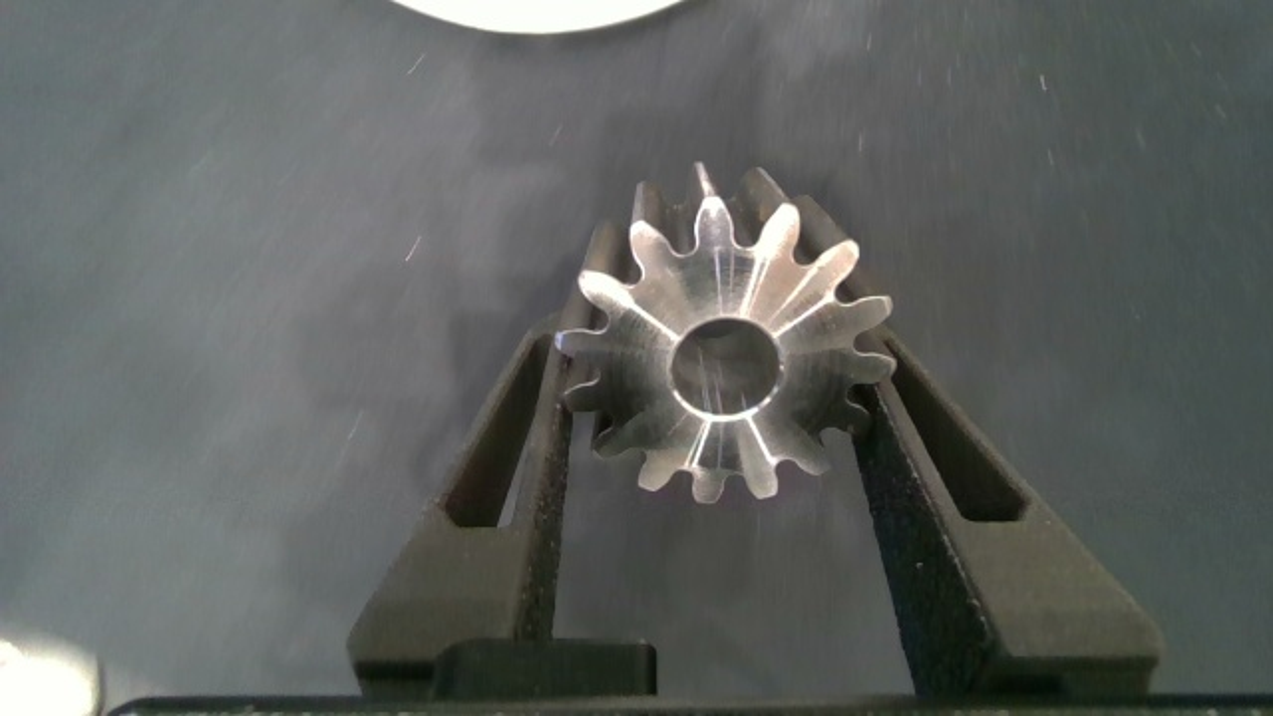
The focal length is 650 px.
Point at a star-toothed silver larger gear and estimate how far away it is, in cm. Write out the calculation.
Pixel: (723, 358)
Opposite edges: (638, 482), (799, 223)
Apparent span = sqrt((799 - 638)**2 + (482 - 223)**2) = 305 px
True span ~ 4.6 cm
Distance = focal length * true span / apparent span = 650 * 4.6 / 305 = 9.8 cm
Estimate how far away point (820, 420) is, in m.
0.097
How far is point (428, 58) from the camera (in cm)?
13.5
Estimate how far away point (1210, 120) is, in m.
0.137
